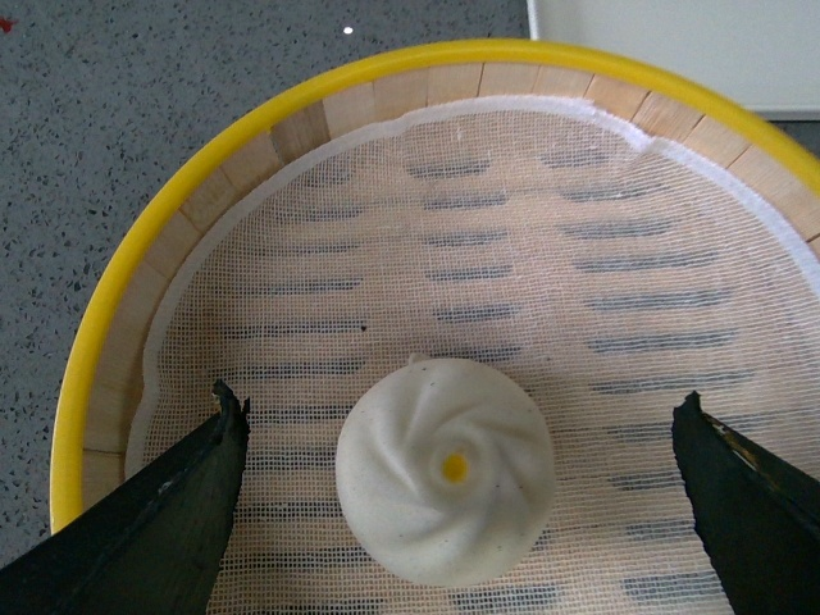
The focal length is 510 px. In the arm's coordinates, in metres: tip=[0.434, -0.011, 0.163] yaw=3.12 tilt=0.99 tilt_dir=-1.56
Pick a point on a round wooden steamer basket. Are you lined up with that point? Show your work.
Round wooden steamer basket: at (391, 83)
Spot straight below the gripper: (450, 438)
Error right in the picture ≈ -0.016 m
Error up in the picture ≈ 0.104 m
Picture right, in the arm's axes = (cos(yaw), sin(yaw)) = (cos(3.12), sin(3.12)) = (-1.000, 0.022)
Picture up, in the arm's axes = (-sin(yaw), cos(yaw)) = (-0.022, -1.000)
Move = error right · picture right + error up · picture up = -0.016 · (-1.000, 0.022) + 0.104 · (-0.022, -1.000) = (0.014, -0.104) m
Goal = tip + move = (0.434, -0.011) + (0.014, -0.104) = (0.448, -0.115) m
Distance to move = √(0.014² + (-0.104)²) = 0.105 m
Lined up (within 0.02 m)? 0.105 ≥ 0.02, so no
